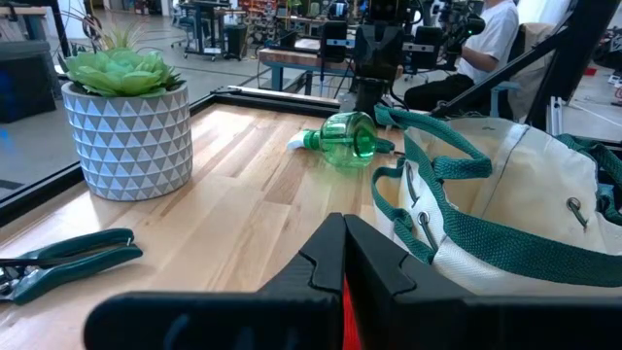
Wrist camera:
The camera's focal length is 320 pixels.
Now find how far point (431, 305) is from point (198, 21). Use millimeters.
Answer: Approx. 4823 millimetres.
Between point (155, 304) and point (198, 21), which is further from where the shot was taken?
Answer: Point (198, 21).
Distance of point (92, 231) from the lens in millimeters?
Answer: Approx. 334 millimetres.
